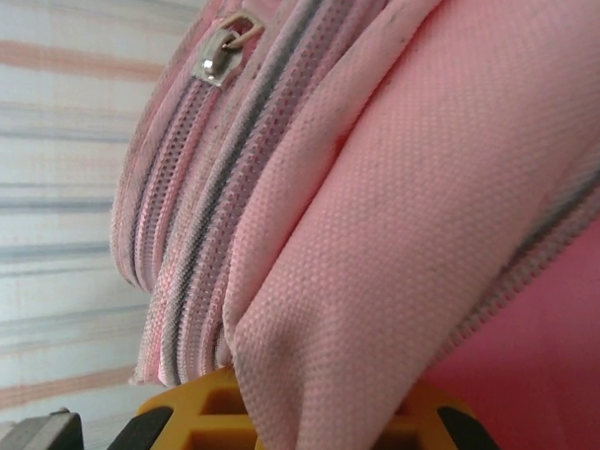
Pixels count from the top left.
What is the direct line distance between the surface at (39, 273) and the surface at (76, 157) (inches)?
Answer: roughly 7.7 in
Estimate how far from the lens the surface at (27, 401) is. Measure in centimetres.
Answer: It's about 62.6 cm away.
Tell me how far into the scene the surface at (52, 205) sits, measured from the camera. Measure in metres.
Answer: About 0.616 m.
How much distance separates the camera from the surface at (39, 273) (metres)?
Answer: Approximately 0.617 m.
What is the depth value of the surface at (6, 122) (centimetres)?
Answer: Somewhere near 58.0 cm.
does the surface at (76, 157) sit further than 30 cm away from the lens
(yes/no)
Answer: yes
